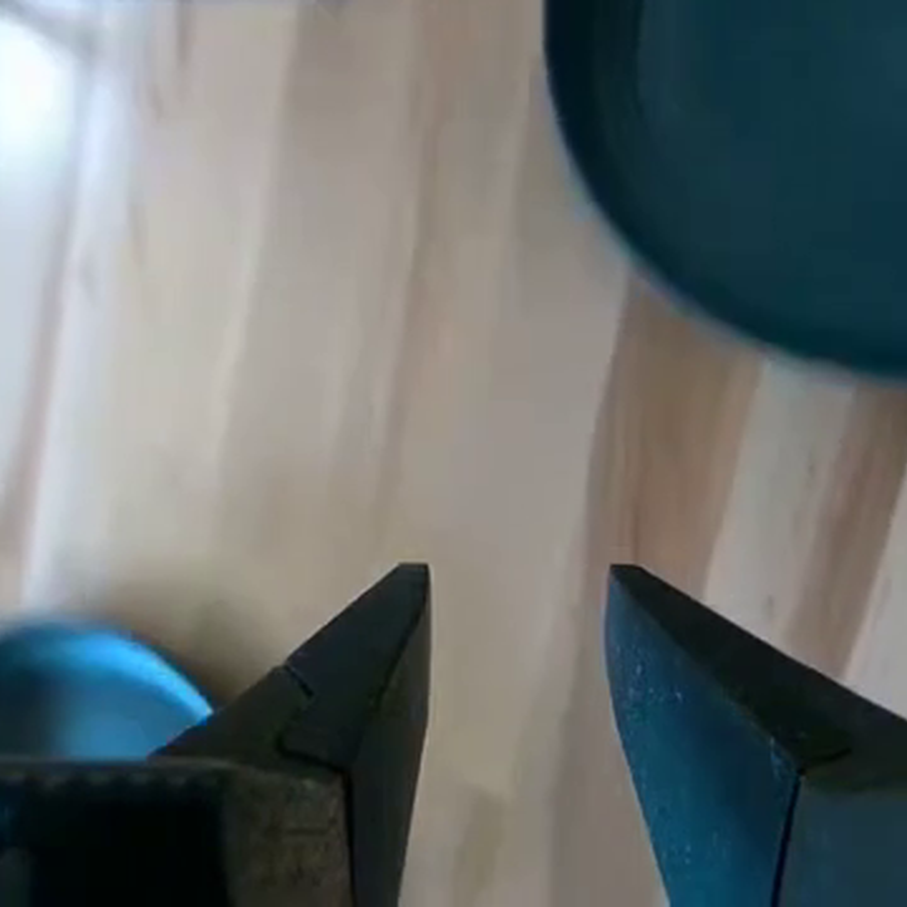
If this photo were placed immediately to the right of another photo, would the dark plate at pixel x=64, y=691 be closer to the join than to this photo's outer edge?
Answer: yes
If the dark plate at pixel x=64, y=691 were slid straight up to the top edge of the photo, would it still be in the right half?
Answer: no
